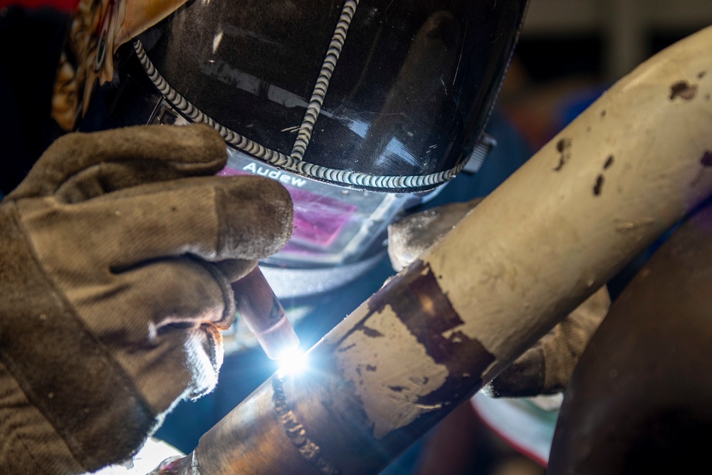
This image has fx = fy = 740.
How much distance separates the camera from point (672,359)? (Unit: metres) Roughly 0.30 metres.
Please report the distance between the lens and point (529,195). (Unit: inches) 12 inches.
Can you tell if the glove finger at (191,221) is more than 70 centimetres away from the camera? No.
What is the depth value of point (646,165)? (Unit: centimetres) The camera is 29 centimetres from point (646,165).
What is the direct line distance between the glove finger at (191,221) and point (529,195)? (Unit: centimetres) About 15 centimetres.
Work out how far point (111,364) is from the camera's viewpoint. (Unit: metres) It's 0.31 metres away.
